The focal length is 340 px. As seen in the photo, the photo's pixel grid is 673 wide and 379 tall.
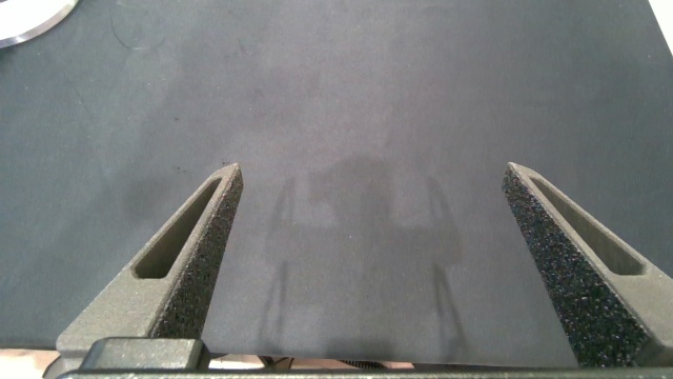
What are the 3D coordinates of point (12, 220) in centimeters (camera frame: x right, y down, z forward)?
(-22.6, 2.1, 23.4)

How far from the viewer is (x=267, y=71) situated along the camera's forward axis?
28.4 cm

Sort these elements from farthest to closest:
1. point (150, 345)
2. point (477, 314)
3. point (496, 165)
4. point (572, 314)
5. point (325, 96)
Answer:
point (325, 96) > point (496, 165) > point (477, 314) > point (572, 314) > point (150, 345)

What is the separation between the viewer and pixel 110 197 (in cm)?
24.0

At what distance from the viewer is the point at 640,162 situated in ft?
0.834

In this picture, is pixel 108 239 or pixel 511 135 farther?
pixel 511 135

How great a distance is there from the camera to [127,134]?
10.23 inches

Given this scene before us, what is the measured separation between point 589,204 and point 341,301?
0.618 feet

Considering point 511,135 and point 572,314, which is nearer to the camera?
point 572,314

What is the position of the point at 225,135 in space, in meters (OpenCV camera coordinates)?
(-0.088, -0.042, 0.260)

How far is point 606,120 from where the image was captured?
0.879 ft

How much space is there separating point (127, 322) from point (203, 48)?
0.920 feet

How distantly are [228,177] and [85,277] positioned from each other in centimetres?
17.8

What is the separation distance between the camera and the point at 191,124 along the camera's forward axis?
10.37 inches

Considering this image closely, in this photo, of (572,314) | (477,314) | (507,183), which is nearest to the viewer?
(572,314)

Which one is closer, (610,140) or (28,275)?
(28,275)

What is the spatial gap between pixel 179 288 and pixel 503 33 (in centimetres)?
33.1

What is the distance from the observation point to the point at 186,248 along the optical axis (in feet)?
0.275

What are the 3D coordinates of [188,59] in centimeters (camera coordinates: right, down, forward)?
(-12.9, -11.1, 28.8)

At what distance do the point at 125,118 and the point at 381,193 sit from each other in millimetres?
207

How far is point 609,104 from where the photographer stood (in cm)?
27.3

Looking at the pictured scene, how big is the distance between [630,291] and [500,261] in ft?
0.532

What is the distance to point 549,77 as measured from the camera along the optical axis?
283mm
